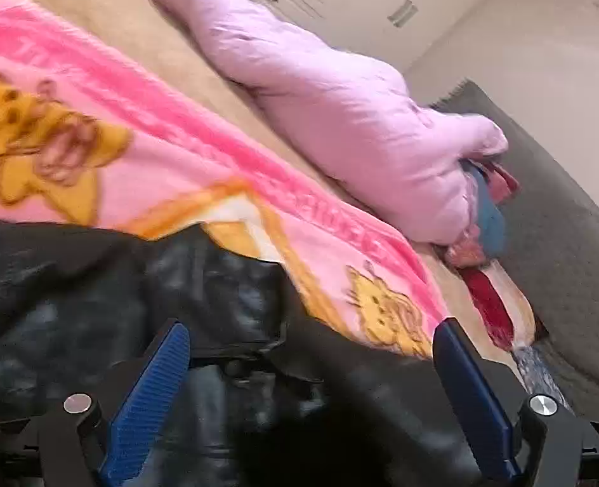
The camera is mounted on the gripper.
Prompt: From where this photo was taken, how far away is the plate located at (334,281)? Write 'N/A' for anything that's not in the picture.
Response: N/A

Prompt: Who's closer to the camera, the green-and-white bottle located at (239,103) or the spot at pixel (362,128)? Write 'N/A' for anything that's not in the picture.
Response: N/A

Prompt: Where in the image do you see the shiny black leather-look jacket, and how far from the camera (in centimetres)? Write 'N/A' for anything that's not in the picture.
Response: (13,293), 20.2 cm

